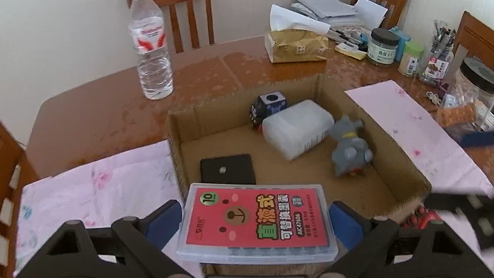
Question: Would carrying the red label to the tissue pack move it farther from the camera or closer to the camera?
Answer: farther

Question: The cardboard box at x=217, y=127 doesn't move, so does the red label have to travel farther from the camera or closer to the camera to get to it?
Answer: farther

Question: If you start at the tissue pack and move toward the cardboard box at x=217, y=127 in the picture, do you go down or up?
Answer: down

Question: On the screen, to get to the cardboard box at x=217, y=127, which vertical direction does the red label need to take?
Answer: up

